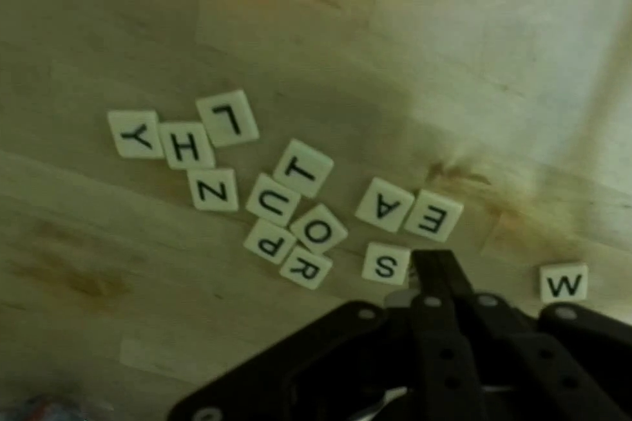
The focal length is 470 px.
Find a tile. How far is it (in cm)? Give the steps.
Location: (225, 110)
Edges: (219, 94), (236, 143)
Apparent size = √((236 − 219)² + (143 − 94)²) = 52 px
Actual size ≈ 1.9 cm
Depth = focal length × actual size ÷ apparent size = 470 × 1.9 ÷ 52 = 17.2 cm
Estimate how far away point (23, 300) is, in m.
0.25
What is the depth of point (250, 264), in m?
0.22
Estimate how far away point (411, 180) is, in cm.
18.8
